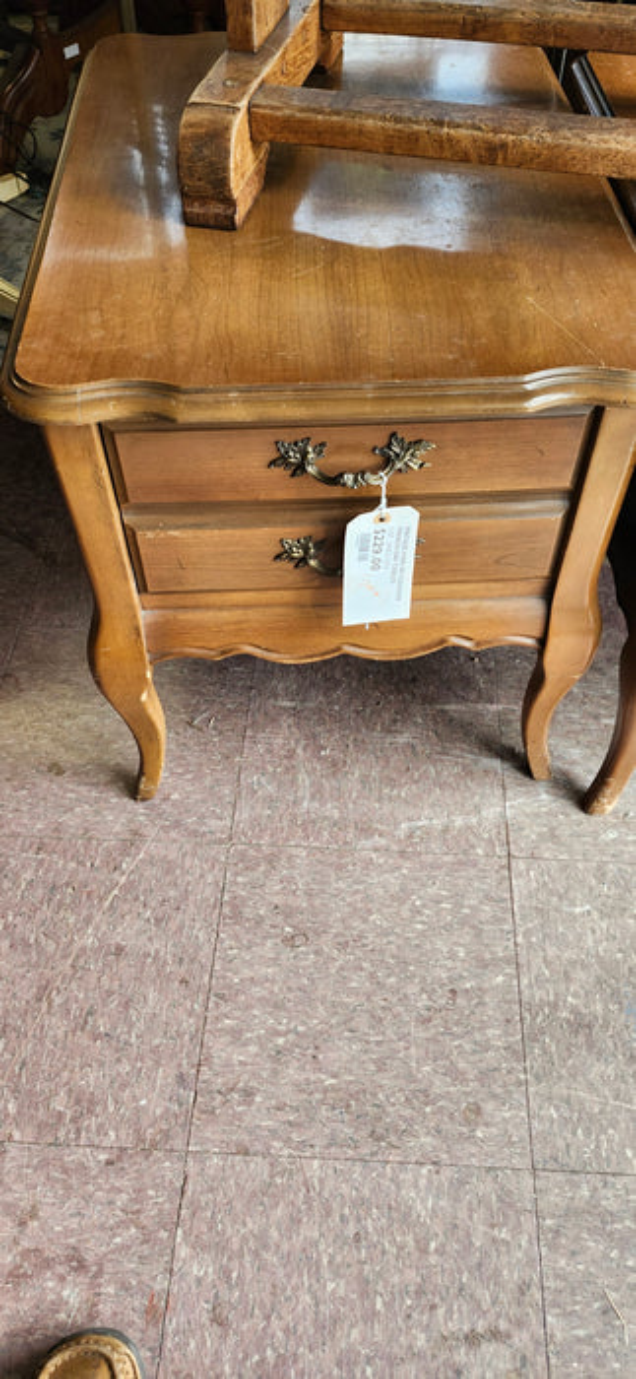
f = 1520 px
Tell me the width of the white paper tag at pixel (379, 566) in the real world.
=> Just about 0.06 m.
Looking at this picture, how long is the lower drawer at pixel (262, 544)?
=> around 0.40 m
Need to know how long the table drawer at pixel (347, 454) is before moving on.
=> 0.41 m or so.
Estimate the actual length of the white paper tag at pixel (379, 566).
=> 0.11 m or so.
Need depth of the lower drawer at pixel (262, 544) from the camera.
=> I'd estimate 1.41 m.
